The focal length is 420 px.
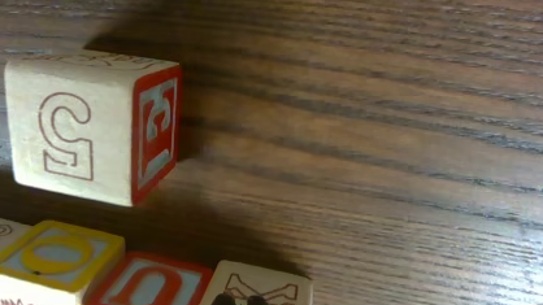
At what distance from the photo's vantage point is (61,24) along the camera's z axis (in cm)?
11.3

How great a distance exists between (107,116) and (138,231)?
56 mm

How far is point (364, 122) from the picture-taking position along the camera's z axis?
0.362 ft

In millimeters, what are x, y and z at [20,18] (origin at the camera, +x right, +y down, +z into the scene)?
(-72, -38, 115)

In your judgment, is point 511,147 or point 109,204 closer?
point 511,147

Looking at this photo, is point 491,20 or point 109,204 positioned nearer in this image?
point 491,20

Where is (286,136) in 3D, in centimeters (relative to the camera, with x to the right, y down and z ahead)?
(0.4, -0.4, 11.5)

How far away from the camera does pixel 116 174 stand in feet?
0.30

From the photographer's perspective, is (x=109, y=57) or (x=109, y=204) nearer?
(x=109, y=57)

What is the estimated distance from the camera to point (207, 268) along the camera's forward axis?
13.0cm

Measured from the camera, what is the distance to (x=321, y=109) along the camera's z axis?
11.1 centimetres

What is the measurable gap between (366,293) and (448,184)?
0.04 metres

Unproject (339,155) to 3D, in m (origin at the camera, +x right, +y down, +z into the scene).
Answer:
(0.018, 0.001, 0.114)

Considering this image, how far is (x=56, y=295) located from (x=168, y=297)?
2.9 centimetres

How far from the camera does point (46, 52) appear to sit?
117 millimetres

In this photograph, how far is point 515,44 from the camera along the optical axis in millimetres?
100

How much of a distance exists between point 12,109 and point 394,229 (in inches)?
3.96

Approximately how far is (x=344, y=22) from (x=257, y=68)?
0.02m

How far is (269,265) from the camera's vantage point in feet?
0.42

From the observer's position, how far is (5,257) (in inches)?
4.50
